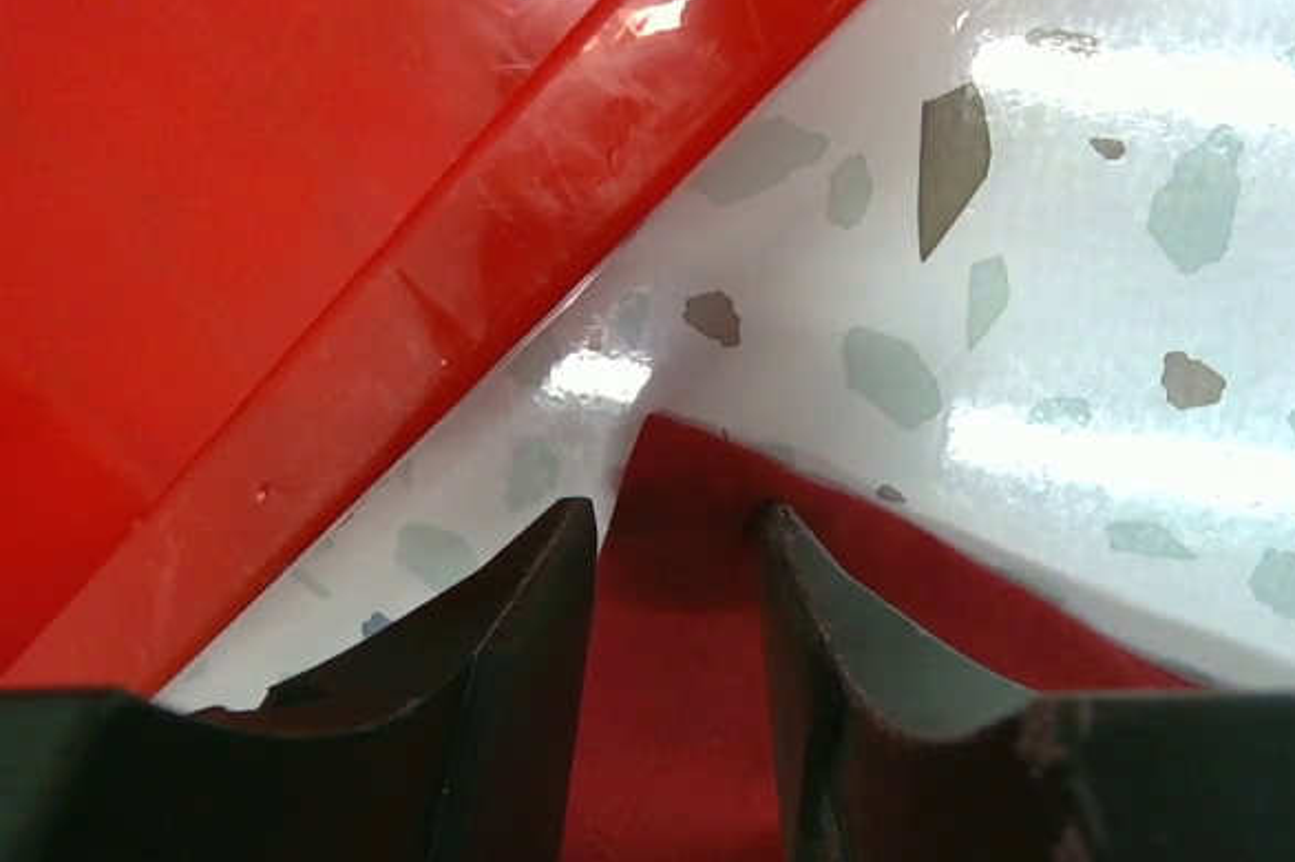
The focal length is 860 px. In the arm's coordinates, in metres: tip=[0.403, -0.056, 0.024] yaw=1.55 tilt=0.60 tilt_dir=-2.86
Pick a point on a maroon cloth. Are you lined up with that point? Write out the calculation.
Maroon cloth: at (670, 823)
Spot straight below the gripper: (685, 499)
Error right in the picture ≈ -0.003 m
Error up in the picture ≈ -0.071 m
Picture right, in the arm's axes = (cos(yaw), sin(yaw)) = (cos(1.55), sin(1.55)) = (0.021, 1.000)
Picture up, in the arm's axes = (-sin(yaw), cos(yaw)) = (-1.000, 0.021)
Move = error right · picture right + error up · picture up = -0.003 · (0.021, 1.000) + (-0.071) · (-1.000, 0.021) = (0.071, -0.004) m
Goal = tip + move = (0.403, -0.056) + (0.071, -0.004) = (0.474, -0.060) m
Distance to move = √(0.071² + (-0.004)²) = 0.071 m
Lined up (within 0.02 m)? 0.071 ≥ 0.02, so no
